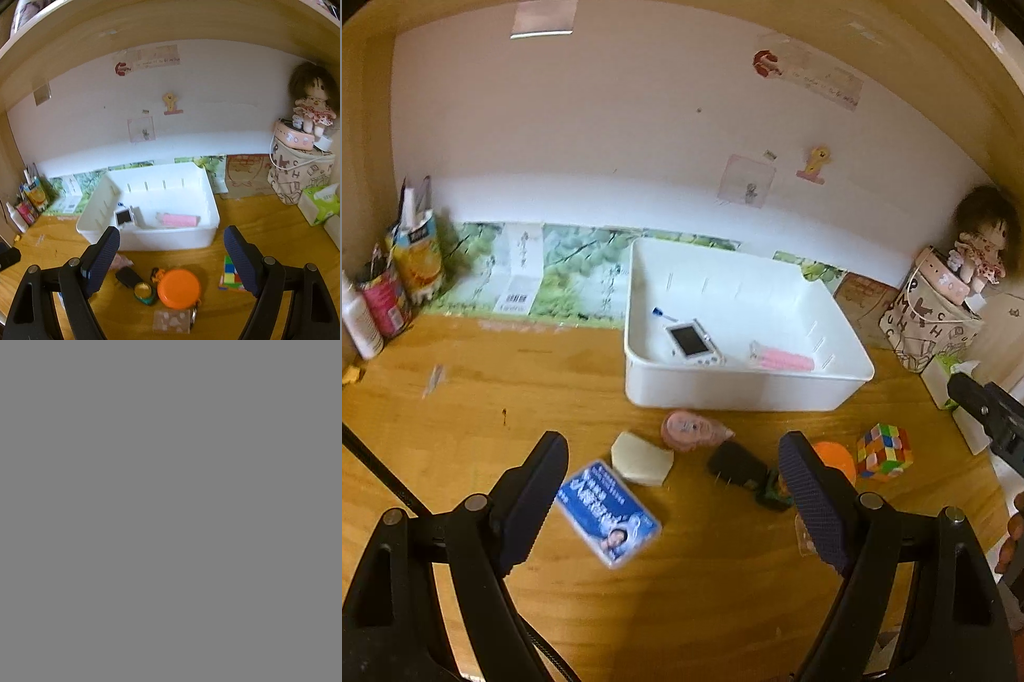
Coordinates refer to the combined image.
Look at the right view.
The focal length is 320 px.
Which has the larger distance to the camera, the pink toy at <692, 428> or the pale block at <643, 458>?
The pink toy is further.
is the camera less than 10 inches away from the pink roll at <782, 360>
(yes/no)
No
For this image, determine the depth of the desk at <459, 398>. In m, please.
Maybe 0.295 metres.
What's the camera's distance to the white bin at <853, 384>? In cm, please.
Close to 34.9 centimetres.
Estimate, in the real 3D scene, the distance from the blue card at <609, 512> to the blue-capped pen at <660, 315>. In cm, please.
Straight line: 29.2 centimetres.
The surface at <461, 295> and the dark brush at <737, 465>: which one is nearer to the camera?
That's the dark brush at <737, 465>.
